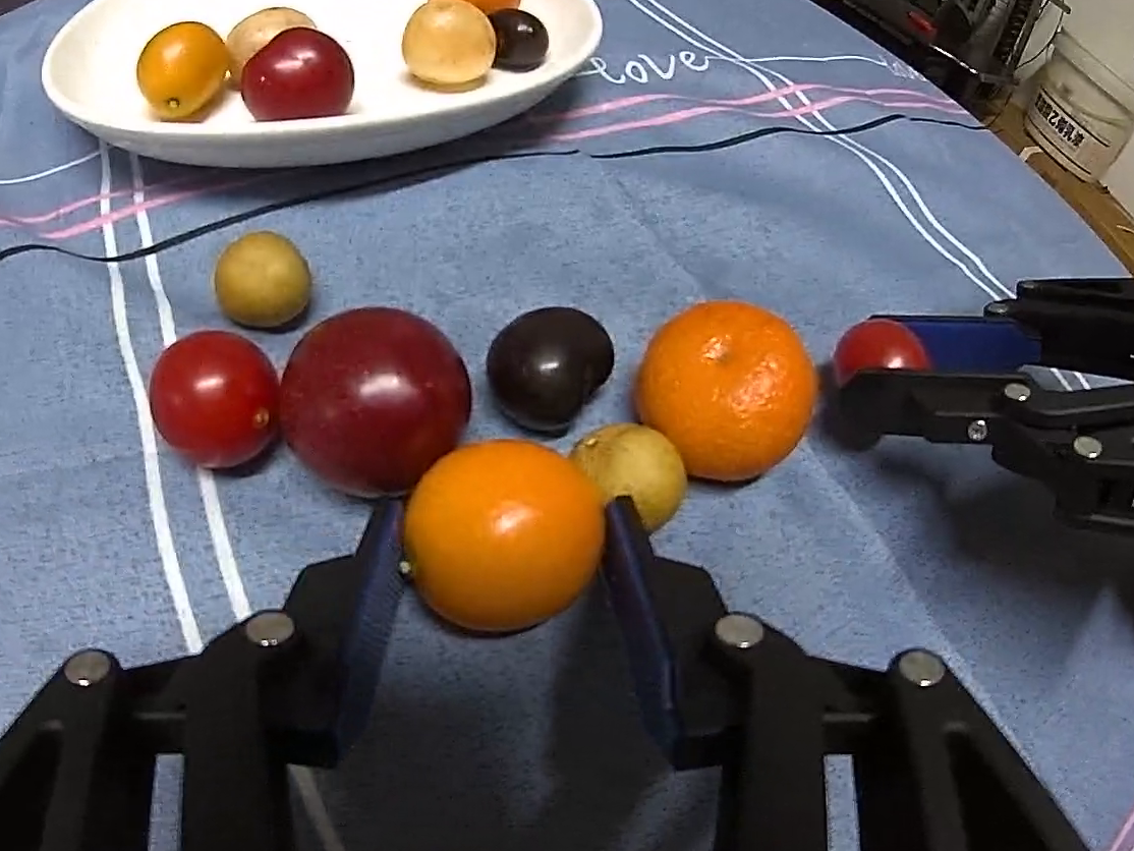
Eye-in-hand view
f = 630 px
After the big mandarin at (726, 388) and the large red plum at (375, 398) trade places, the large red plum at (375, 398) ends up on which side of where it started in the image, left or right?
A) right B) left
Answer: A)
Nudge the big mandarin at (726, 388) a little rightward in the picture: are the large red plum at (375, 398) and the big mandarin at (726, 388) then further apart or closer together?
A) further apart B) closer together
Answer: A)
